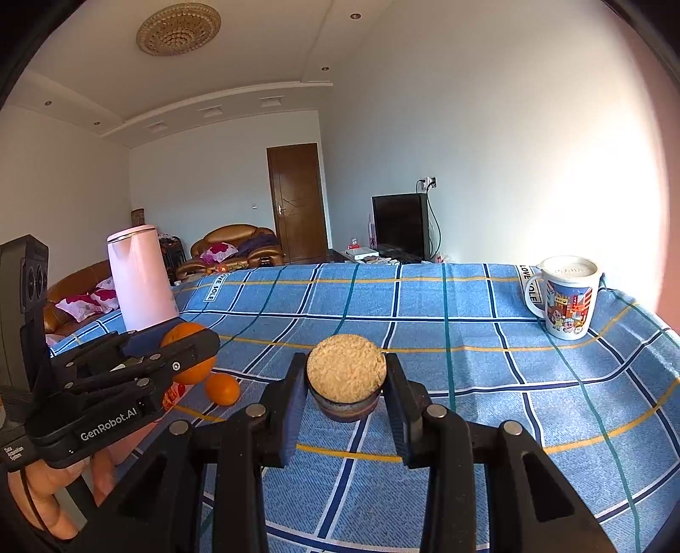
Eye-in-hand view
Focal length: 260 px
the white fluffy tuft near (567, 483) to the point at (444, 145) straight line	not in frame
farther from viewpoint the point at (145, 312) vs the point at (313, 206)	the point at (313, 206)
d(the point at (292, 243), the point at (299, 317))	4.23 meters
